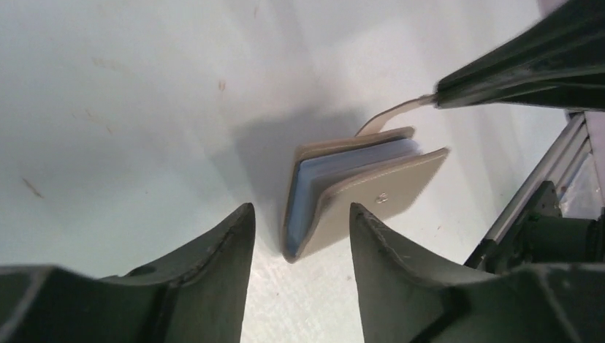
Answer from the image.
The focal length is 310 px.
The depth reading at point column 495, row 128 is 37.5 centimeters.
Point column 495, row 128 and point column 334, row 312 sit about 29.8 centimeters from each other.
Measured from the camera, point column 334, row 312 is 22.9 centimeters away.
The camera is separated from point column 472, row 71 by 13.5 centimeters.
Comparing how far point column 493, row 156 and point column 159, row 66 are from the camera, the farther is point column 493, row 156.
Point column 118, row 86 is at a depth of 16.1 centimeters.
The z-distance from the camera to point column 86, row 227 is 15.1 centimeters.
